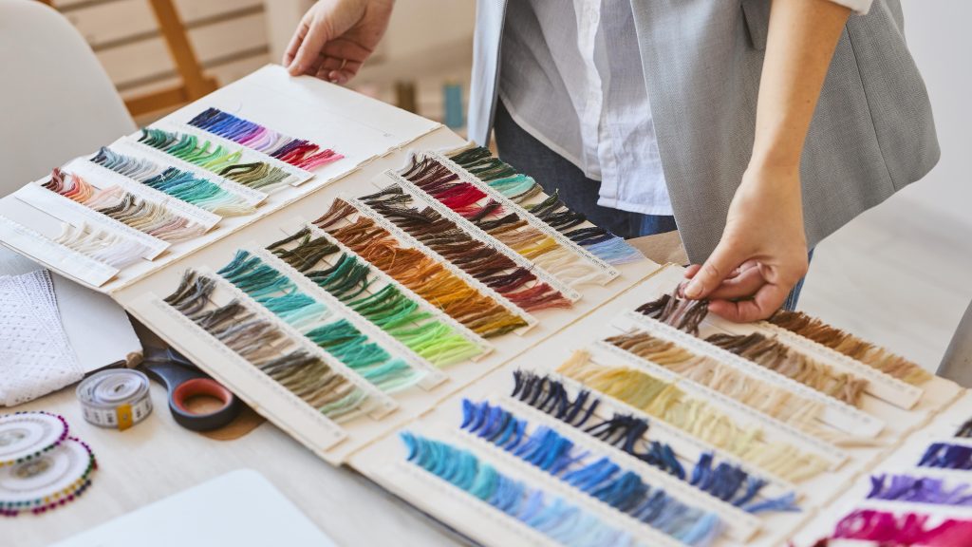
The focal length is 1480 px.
* **nearest to cam (the surface at (39, 337)|the surface at (710, 466)):** The surface at (710, 466).
* **range to the thread swatch near (693, 418):** 106.9 cm.
* **the scissors z-depth:** 113.8 cm.
* **closer to viewer the surface at (932, 468) vs the teal thread swatch near (376, 303):** The surface at (932, 468).
* **range the thread swatch near (693, 418) to the teal thread swatch near (376, 303):** 27.7 cm.
